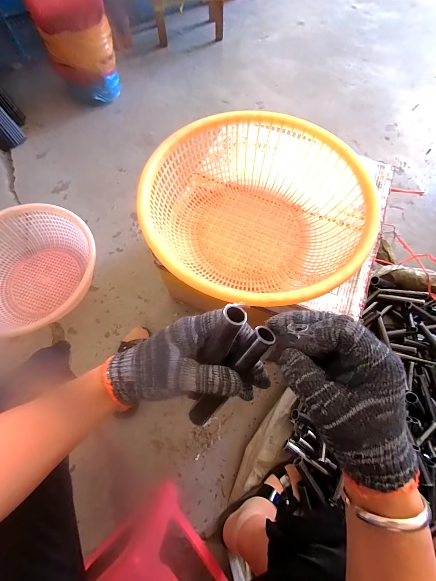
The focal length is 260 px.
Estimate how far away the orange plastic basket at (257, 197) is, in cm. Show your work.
Edge pixels: (135, 206), (379, 206)
True span: about 47.8 cm
Span in the image = 379 - 135 = 244 px
Depth = focal length * true span / span in the image = 260 * 47.8 / 244 = 50.9 cm
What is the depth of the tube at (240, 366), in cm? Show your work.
Edge pixels: (269, 329), (192, 423)
True span: about 11.8 cm
Span in the image = sqrt((269 - 192)^2 + (423 - 329)^2) = 122 px
Depth = focal length * true span / span in the image = 260 * 11.8 / 122 = 25.1 cm
